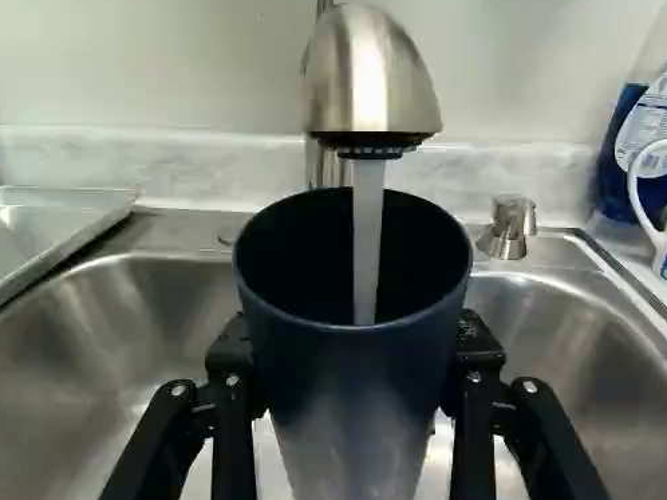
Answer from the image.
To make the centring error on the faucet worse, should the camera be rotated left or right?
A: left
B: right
A

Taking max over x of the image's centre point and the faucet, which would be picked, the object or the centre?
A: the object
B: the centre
A

